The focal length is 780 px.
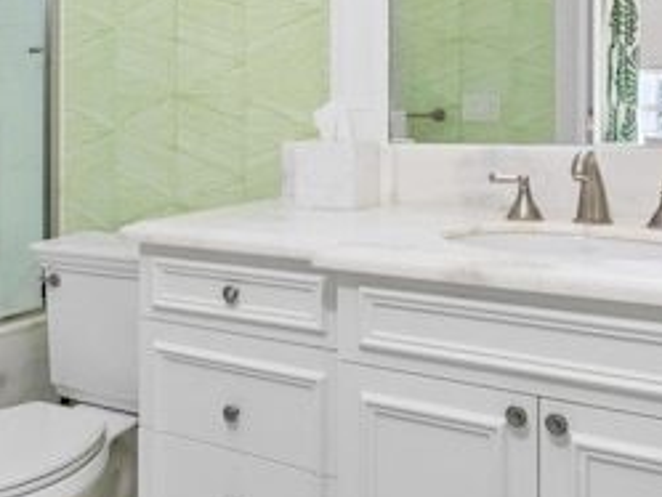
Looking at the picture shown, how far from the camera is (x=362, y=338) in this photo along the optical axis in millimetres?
1186

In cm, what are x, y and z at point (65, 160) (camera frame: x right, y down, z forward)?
(-78, -26, 222)

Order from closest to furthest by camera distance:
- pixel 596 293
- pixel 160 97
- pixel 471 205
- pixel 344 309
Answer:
pixel 596 293 → pixel 344 309 → pixel 471 205 → pixel 160 97

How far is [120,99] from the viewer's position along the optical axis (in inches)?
81.9

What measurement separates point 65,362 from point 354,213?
0.85 metres

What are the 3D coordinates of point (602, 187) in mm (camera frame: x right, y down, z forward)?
(489, -119, 1458)

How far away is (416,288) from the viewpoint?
44.6 inches

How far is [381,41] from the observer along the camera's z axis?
1691 mm

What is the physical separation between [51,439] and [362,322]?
31.6 inches

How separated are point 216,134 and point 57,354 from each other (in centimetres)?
67

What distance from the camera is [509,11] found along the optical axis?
159 centimetres

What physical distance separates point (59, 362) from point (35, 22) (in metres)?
0.97

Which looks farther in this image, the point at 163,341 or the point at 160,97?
the point at 160,97

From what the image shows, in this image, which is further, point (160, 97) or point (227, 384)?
point (160, 97)

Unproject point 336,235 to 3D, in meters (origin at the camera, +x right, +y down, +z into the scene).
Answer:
(0.01, -0.03, 1.26)

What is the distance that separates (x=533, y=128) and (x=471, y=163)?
14cm

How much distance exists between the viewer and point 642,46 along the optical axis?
147 centimetres

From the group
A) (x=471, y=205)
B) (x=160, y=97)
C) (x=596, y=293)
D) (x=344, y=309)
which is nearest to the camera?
(x=596, y=293)

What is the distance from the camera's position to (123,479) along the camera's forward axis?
202cm

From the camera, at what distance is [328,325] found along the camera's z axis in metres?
1.22

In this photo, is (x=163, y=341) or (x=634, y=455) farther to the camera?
(x=163, y=341)

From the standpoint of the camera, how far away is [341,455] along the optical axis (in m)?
1.23

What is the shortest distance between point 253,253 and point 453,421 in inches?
15.1
